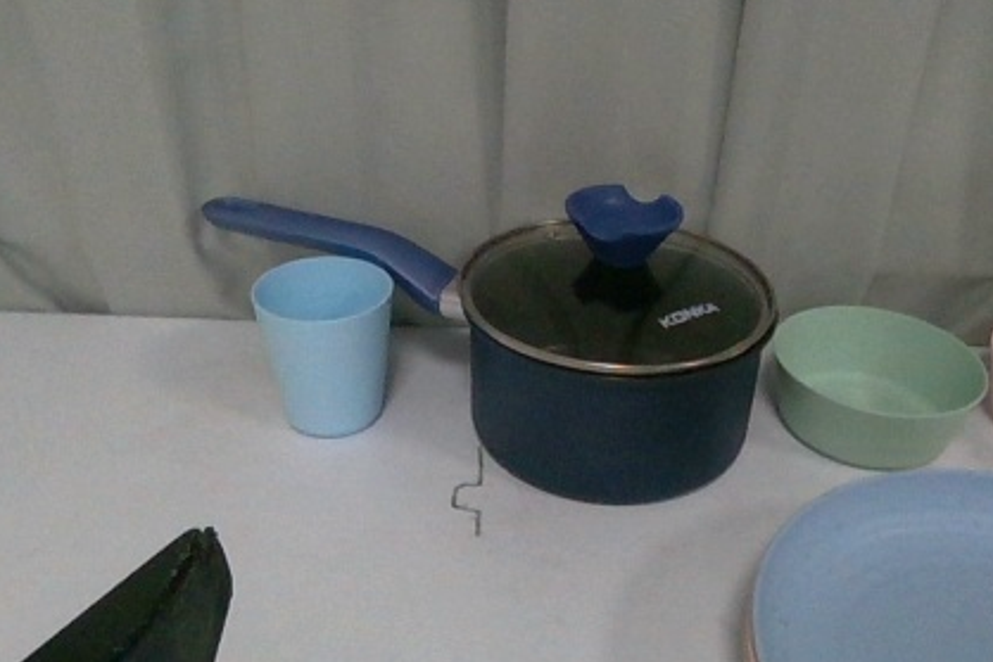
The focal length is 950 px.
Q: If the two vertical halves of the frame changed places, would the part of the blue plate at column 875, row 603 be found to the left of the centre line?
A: yes
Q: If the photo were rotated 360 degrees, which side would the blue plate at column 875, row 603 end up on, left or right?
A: right
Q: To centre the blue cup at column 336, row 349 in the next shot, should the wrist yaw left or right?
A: left
